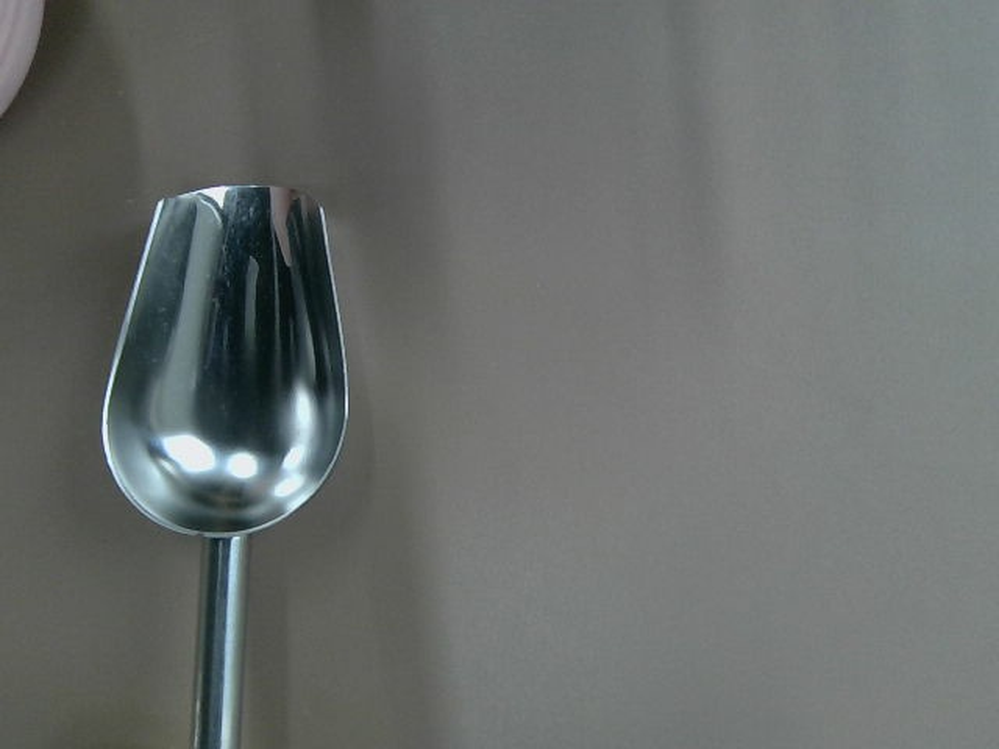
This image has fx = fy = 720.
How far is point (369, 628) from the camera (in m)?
0.332
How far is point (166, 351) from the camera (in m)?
0.294
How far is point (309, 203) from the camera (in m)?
0.306
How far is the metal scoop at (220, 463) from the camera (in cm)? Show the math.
True span ≈ 8.8 cm
Opposite edges: (103, 438), (319, 485)
Span in pixels = √((319 - 103)² + (485 - 438)²) = 221 px
Depth = focal length · true span / span in pixels = 720 · 8.8 / 221 = 28.7 cm
